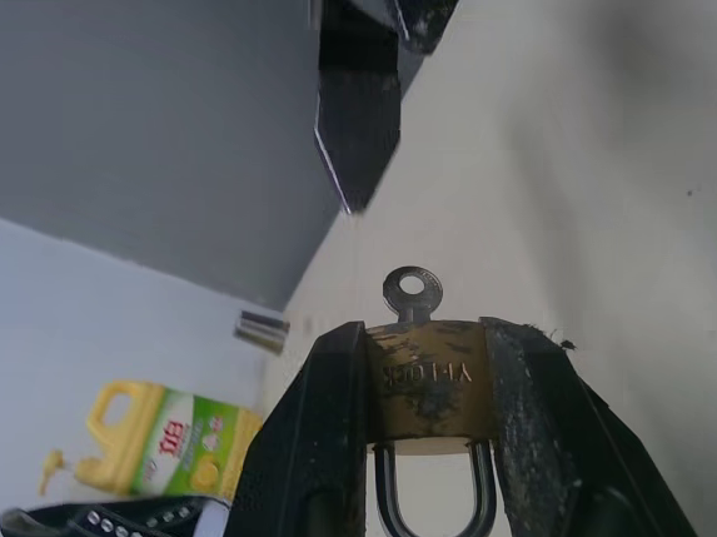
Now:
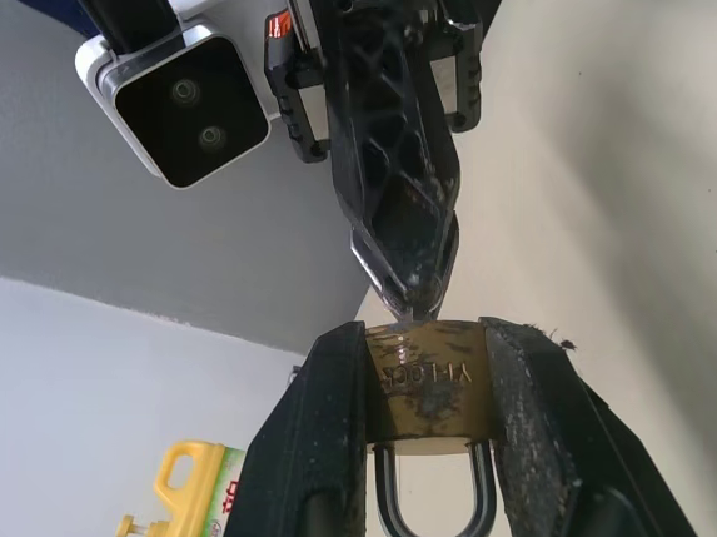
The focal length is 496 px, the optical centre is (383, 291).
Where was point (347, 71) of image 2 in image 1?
moved
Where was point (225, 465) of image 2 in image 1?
[165, 405]
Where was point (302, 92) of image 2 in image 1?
out of view
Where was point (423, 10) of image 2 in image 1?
out of view
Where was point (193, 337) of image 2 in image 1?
[136, 275]
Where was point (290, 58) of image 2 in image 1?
out of view
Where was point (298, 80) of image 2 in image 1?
moved
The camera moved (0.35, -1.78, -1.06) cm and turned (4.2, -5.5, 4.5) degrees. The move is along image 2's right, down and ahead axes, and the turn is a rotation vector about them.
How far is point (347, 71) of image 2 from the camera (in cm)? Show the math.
Same point in image 1: it moved, so can't triangulate
Estimated depth ≈ 12.5 cm
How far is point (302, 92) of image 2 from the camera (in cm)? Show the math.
Same point in image 1: out of view, so can't triangulate
Estimated depth ≈ 14.8 cm
